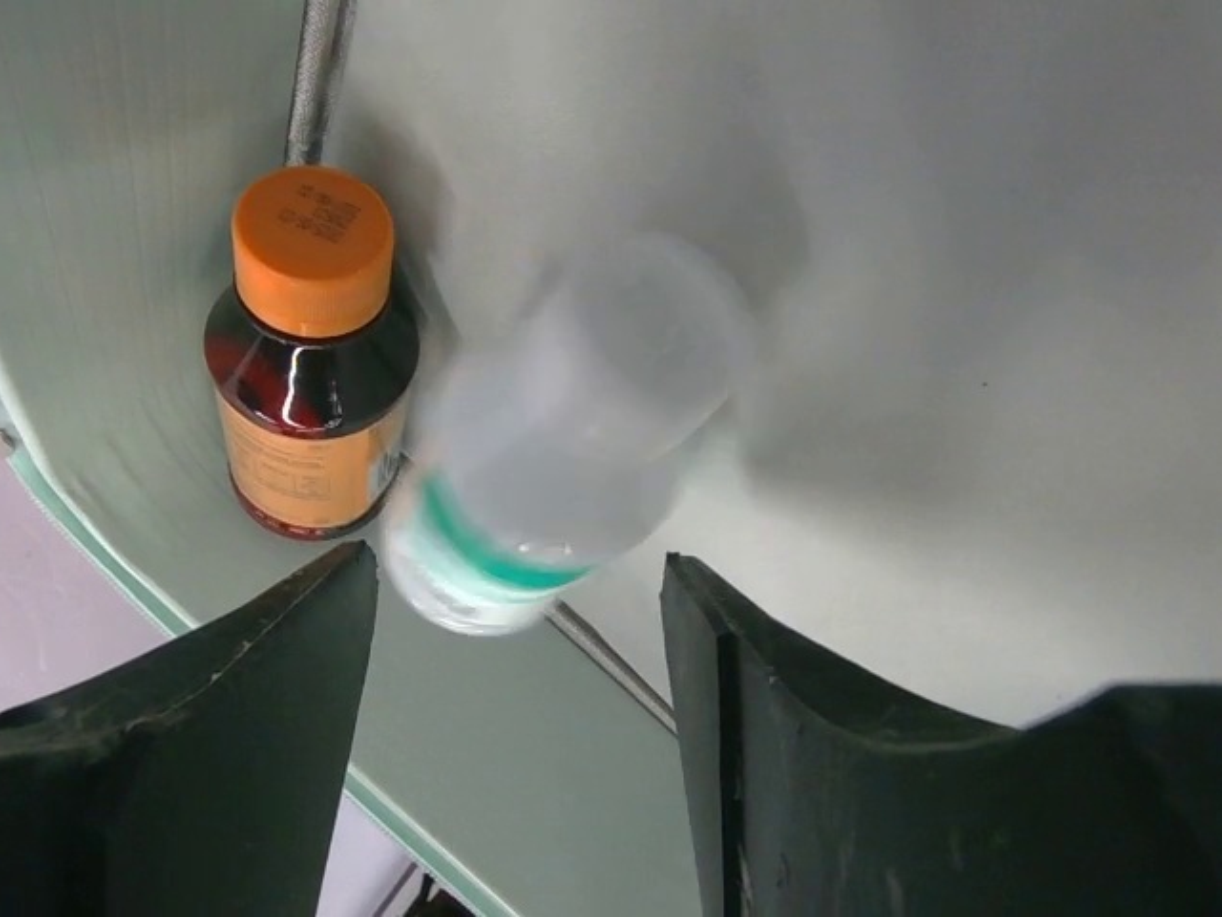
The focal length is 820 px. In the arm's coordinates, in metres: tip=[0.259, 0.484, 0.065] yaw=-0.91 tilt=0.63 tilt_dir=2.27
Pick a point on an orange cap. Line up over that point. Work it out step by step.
Orange cap: at (314, 237)
Where the gripper would land: (554, 511)
Offset right in the image ~ -0.051 m
Offset up in the image ~ 0.041 m
Image right, in the arm's axes = (cos(yaw), sin(yaw)) = (cos(-0.91), sin(-0.91)) = (0.614, -0.790)
Image up, in the arm's axes = (-sin(yaw), cos(yaw)) = (0.790, 0.614)
Move = offset right * image right + offset up * image up = -0.051 * (0.614, -0.790) + 0.041 * (0.790, 0.614) = (0.001, 0.065) m
New position = tip + move = (0.259, 0.484) + (0.001, 0.065) = (0.260, 0.549) m
Length of the move = sqrt(0.001**2 + 0.065**2) = 0.065 m
Lined up before moving (within 0.02 m)? 0.065 >= 0.02, so no
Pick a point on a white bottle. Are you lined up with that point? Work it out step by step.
White bottle: at (495, 533)
Where the gripper would land: (554, 511)
Offset right in the image ~ -0.009 m
Offset up in the image ~ -0.005 m
Image right, in the arm's axes = (cos(yaw), sin(yaw)) = (cos(-0.91), sin(-0.91)) = (0.614, -0.790)
Image up, in the arm's axes = (-sin(yaw), cos(yaw)) = (0.790, 0.614)
Move = offset right * image right + offset up * image up = -0.009 * (0.614, -0.790) + (-0.005) * (0.790, 0.614) = (-0.009, 0.004) m
New position = tip + move = (0.259, 0.484) + (-0.009, 0.004) = (0.250, 0.488) m
Length of the move = sqrt((-0.009)**2 + 0.004**2) = 0.010 m
Lined up (within 0.02 m)? 0.010 < 0.02, so yes
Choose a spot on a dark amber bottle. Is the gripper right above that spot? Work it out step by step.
Dark amber bottle: at (308, 333)
Where the gripper would land: (554, 511)
Offset right in the image ~ -0.049 m
Offset up in the image ~ 0.027 m
Image right, in the arm's axes = (cos(yaw), sin(yaw)) = (cos(-0.91), sin(-0.91)) = (0.614, -0.790)
Image up, in the arm's axes = (-sin(yaw), cos(yaw)) = (0.790, 0.614)
Move = offset right * image right + offset up * image up = -0.049 * (0.614, -0.790) + 0.027 * (0.790, 0.614) = (-0.009, 0.055) m
New position = tip + move = (0.259, 0.484) + (-0.009, 0.055) = (0.250, 0.539) m
Length of the move = sqrt((-0.009)**2 + 0.055**2) = 0.056 m
Lined up (within 0.02 m)? 0.056 >= 0.02, so no
